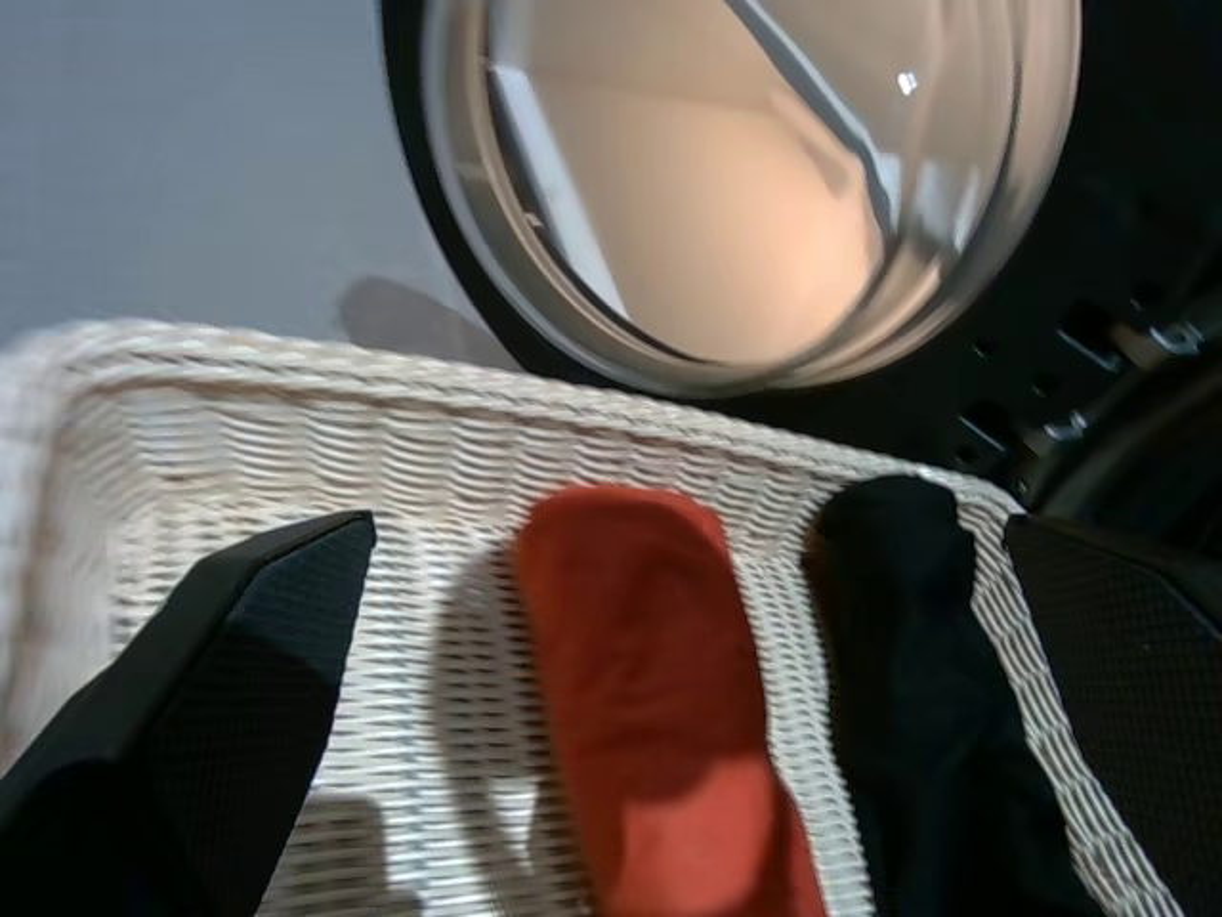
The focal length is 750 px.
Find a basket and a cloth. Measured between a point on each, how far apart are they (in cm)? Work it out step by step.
Basket: pixel (159, 444), depth ≈ 21.5 cm
Cloth: pixel (684, 816), depth ≈ 22.0 cm
Gap across the image ≈ 18.7 cm
Depth gap = 22.0 - 21.5 = 0.5 cm
Total distance = √(gap across the image² + depth gap²) = √(18.7² + 0.5²) = 18.7 cm
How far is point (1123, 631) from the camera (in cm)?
8.2
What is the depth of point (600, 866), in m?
0.216
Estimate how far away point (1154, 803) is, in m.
0.078
